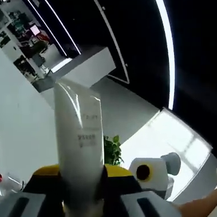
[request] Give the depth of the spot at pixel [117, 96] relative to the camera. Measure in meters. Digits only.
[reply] 3.611
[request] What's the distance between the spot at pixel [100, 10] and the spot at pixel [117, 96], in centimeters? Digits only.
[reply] 241.6
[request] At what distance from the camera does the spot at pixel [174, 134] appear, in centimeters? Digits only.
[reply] 240.3
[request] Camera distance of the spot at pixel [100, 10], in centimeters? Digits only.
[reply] 201.9
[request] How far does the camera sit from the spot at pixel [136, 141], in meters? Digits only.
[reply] 2.583
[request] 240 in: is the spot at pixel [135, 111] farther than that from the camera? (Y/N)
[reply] N
